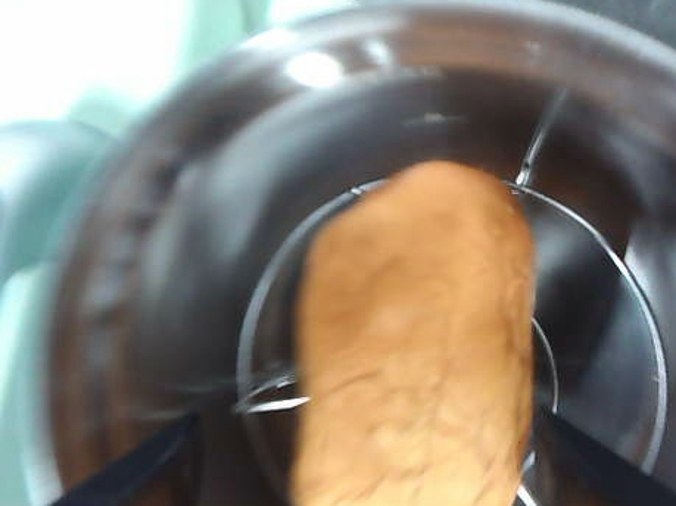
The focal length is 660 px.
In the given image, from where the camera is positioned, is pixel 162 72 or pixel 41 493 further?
pixel 162 72

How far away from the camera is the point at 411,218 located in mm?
144

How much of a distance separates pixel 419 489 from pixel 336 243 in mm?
54

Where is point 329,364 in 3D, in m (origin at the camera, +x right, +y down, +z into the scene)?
(-0.002, 0.023, 0.137)

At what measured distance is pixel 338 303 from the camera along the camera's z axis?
14.3 cm

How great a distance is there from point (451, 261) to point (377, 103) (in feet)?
0.133

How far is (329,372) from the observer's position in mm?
137

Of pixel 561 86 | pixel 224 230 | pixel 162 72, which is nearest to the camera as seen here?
pixel 561 86

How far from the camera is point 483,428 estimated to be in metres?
0.127

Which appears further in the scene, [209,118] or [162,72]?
[162,72]

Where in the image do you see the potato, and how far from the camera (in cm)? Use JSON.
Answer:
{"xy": [413, 374], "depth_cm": 13.2}

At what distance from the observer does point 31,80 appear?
0.194m

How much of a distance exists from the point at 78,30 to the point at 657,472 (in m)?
0.198

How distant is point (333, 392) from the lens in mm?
135

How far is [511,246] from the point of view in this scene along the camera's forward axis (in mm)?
137

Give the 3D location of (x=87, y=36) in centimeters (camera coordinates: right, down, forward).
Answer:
(-6.9, -6.0, 18.9)

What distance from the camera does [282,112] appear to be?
0.147m

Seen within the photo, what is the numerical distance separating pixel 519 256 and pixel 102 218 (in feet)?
0.279
